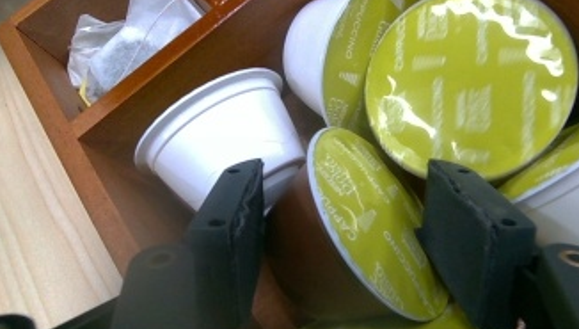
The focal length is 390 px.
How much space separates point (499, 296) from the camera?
0.06 meters

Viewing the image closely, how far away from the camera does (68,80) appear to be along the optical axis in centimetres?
14.8

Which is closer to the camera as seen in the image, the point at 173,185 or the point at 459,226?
the point at 459,226

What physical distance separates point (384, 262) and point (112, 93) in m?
0.09

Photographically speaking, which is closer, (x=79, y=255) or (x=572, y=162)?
(x=572, y=162)

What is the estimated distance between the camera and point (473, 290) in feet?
0.22

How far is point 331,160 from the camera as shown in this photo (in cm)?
8.4

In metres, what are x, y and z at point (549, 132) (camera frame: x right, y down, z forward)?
(0.063, -0.008, 0.089)

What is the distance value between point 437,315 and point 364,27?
3.03 inches

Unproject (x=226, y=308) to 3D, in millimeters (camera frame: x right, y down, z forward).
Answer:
(-11, 26, 71)

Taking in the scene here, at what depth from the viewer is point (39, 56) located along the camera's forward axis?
0.14m

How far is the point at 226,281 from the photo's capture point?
7.0 cm

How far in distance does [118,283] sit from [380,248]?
0.11m

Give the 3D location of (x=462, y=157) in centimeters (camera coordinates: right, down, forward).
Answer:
(4.4, -0.2, 9.5)

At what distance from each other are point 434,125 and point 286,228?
0.05 metres

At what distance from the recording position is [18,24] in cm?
14.2

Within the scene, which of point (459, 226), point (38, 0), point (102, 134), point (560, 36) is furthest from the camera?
point (38, 0)

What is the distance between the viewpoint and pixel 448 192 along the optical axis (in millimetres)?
75

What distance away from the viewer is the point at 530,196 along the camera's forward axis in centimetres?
7.8

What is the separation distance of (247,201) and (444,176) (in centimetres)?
4.1

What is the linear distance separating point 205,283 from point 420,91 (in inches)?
2.91

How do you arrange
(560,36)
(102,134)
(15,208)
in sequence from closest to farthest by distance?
(560,36), (102,134), (15,208)

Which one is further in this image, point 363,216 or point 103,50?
point 103,50
